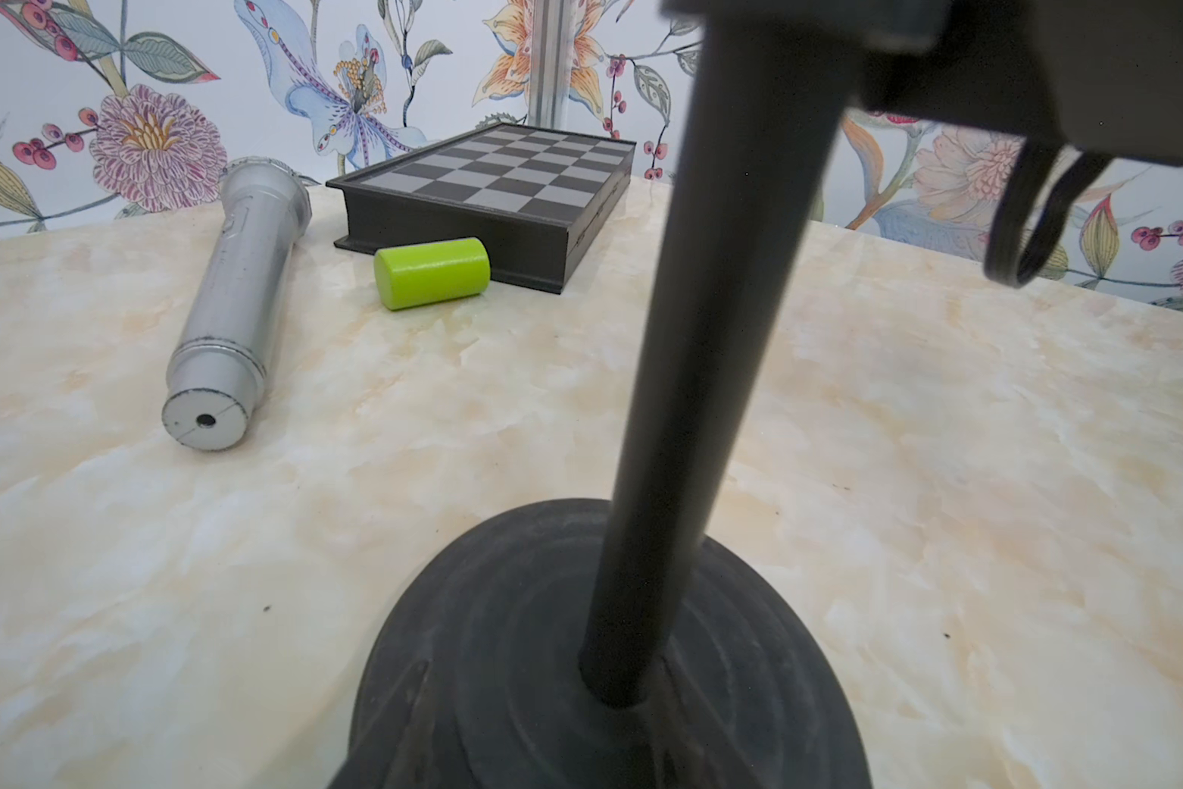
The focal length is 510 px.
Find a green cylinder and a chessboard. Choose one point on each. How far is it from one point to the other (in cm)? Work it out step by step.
Green cylinder: at (425, 273), depth ≈ 26.8 cm
Chessboard: at (520, 188), depth ≈ 35.7 cm
Gap across the image ≈ 8.9 cm
Depth gap = 35.7 − 26.8 = 8.9 cm
Distance = √(gap across the image² + depth gap²) = √(8.9² + 8.9²) = 12.6 cm
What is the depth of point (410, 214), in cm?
31.5
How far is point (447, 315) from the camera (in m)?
0.279
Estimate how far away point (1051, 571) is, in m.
0.173
